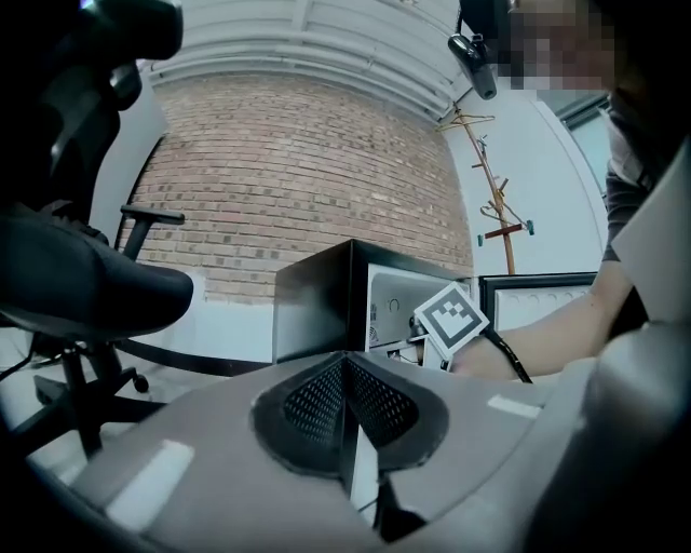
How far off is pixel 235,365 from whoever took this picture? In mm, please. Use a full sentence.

Relative to the camera, pixel 235,365 sits at a depth of 613 mm.

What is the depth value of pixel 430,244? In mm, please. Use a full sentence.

Pixel 430,244 appears at a camera distance of 1102 mm.

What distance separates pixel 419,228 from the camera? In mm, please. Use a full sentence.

Measured from the camera, pixel 419,228 is 1084 mm away.

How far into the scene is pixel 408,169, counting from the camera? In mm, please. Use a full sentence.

Looking through the camera, pixel 408,169 is about 1134 mm away.

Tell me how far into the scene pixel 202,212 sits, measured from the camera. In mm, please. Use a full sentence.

Along the camera's viewing axis, pixel 202,212 is 670 mm out.

